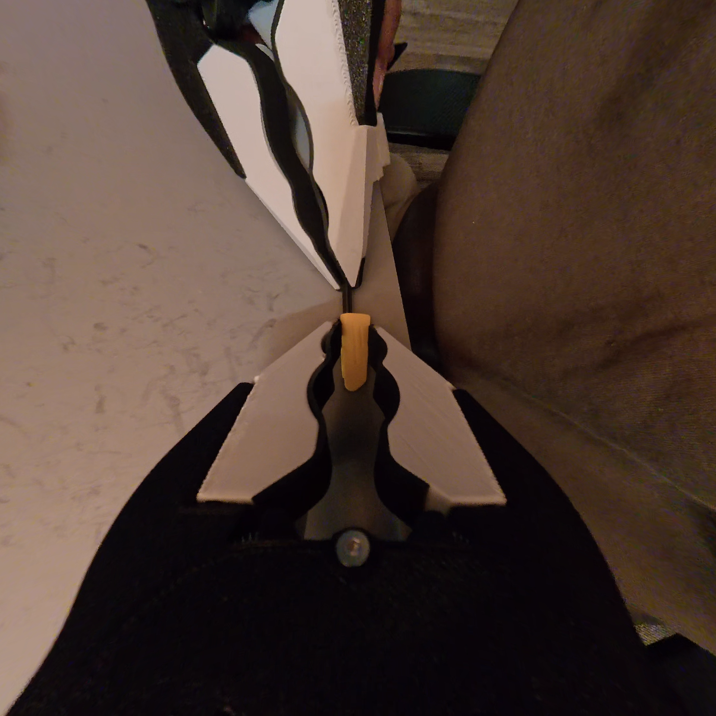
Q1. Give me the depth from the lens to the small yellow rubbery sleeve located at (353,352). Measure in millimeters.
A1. 142

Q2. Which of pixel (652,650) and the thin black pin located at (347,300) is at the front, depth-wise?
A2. thin black pin located at (347,300)

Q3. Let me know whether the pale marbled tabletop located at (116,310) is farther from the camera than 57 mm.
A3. Yes

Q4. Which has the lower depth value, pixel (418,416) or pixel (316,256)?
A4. pixel (418,416)

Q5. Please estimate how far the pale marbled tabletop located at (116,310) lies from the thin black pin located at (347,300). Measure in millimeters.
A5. 106

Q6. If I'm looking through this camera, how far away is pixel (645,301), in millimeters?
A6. 92

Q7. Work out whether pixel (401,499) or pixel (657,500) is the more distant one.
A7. pixel (657,500)

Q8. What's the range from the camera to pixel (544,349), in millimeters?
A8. 112

